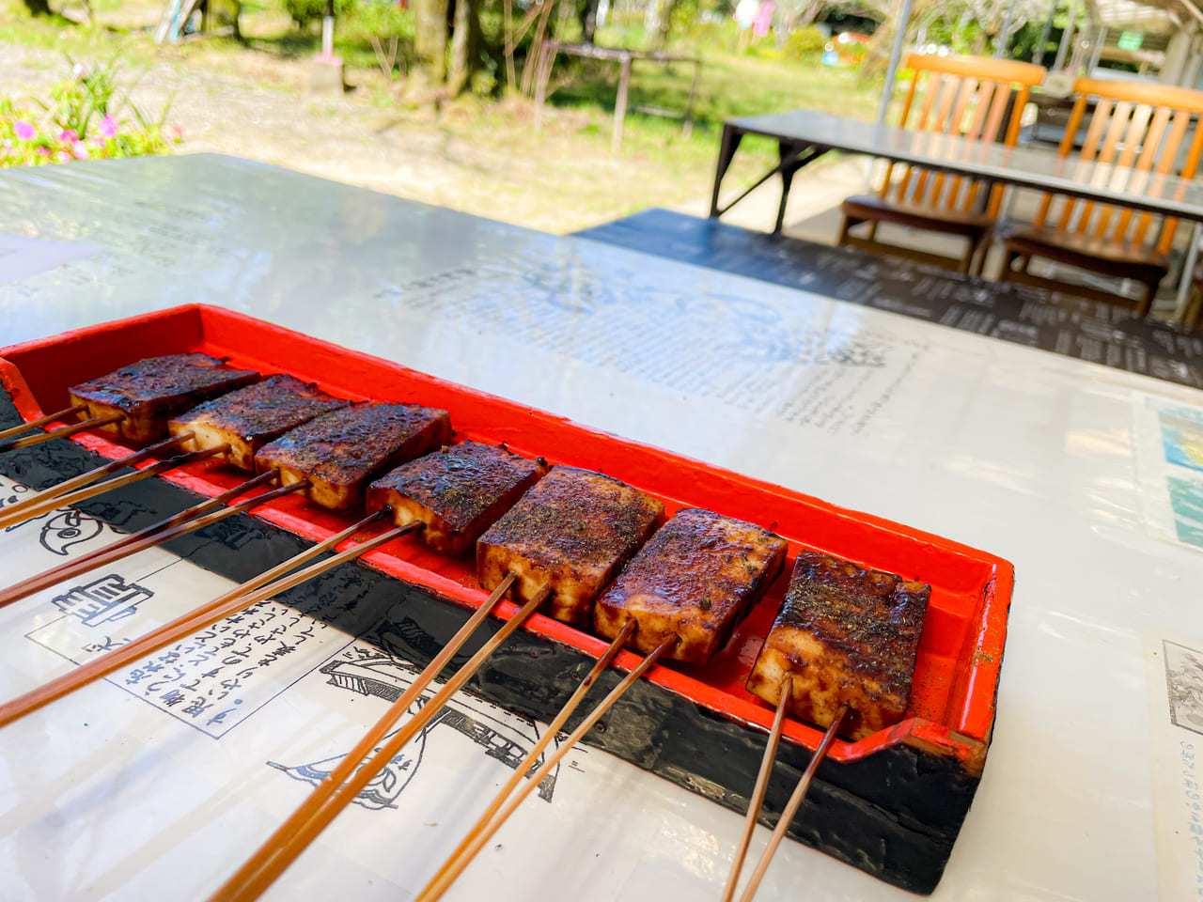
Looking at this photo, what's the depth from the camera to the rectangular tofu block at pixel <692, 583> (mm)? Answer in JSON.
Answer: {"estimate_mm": 279}
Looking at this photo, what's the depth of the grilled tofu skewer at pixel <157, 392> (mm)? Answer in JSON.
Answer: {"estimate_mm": 336}
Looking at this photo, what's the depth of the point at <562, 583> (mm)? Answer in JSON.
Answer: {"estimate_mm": 274}
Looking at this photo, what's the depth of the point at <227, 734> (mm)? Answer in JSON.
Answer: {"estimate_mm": 259}
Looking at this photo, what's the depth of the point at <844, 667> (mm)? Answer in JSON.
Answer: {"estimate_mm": 255}
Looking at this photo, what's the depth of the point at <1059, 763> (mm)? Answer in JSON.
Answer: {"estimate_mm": 279}
